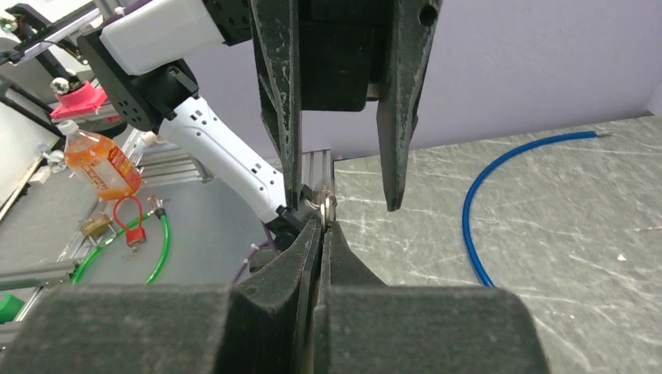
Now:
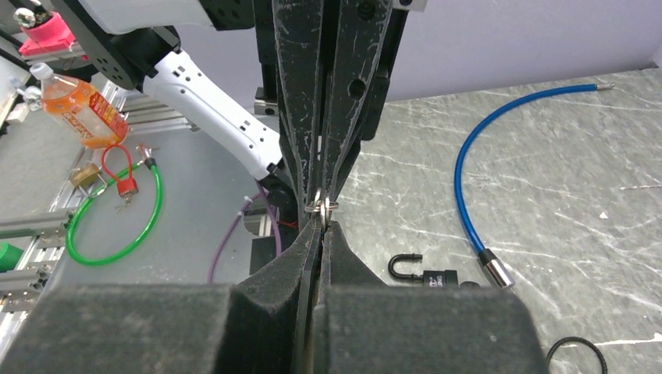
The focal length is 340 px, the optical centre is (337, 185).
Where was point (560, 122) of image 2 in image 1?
[564, 167]
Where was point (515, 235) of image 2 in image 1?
[530, 280]
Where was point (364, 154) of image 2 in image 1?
[370, 202]
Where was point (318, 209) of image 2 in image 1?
moved
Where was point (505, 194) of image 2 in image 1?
[516, 238]
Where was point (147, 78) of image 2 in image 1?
[165, 120]
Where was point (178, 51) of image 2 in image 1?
[196, 96]
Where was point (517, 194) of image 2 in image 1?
[528, 237]
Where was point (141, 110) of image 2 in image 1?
[156, 164]
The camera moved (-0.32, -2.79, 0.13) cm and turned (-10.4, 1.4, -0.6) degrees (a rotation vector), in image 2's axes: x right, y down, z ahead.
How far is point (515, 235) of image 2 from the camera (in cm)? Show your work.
Match in image 1: (530, 280)
Lens distortion: small
Without the rotation = (530, 280) rotated by (10.4, -1.4, 0.6) degrees = (512, 217)
Disparity in y = 217 - 235 = -18 px
Pixels from centre = 217 - 185 = 32 px
Depth = (focal length * move down - pixels from centre * move ahead) / disparity = (340 * (-2.79) - 32 * 0.13) / (-18) = (-948.6 - 4.16) / (-18) = -952.76 / (-18) = 52.9 cm
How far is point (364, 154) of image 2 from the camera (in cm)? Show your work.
Match in image 1: (370, 202)
Lens distortion: small
Without the rotation = (370, 202) rotated by (10.4, -1.4, 0.6) degrees = (362, 140)
Disparity in y = 140 - 154 = -14 px
Pixels from centre = 140 - 185 = -45 px
Depth = (focal length * move down - pixels from centre * move ahead) / disparity = (340 * (-2.79) - (-45) * 0.13) / (-14) = (-948.6 - (-5.85)) / (-14) = -942.75 / (-14) = 67.3 cm
